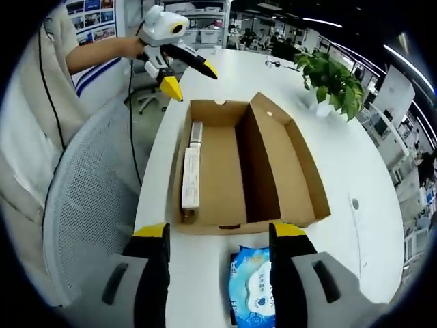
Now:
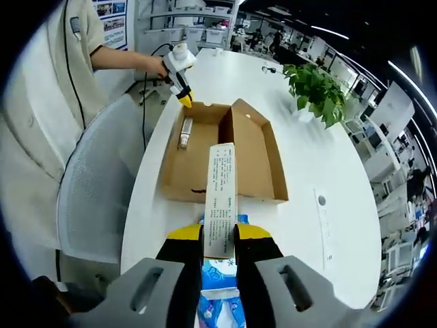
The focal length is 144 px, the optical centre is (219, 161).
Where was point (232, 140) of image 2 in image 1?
[259, 144]
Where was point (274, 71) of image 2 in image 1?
[278, 65]
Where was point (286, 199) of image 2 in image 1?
[328, 213]
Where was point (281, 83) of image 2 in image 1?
[289, 76]
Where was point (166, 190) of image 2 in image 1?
[181, 228]
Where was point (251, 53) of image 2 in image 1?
[248, 51]
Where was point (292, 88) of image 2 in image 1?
[307, 80]
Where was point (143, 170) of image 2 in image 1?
[146, 195]
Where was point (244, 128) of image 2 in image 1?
[270, 129]
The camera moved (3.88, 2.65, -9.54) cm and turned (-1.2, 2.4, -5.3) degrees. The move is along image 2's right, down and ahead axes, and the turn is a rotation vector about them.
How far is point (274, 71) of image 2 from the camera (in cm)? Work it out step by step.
Same point in image 1: (278, 65)
Lens distortion: too large to triangulate
Estimated depth ~ 104.3 cm
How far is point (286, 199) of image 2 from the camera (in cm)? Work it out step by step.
Same point in image 1: (328, 213)
Lens distortion: too large to triangulate
Estimated depth ~ 33.5 cm
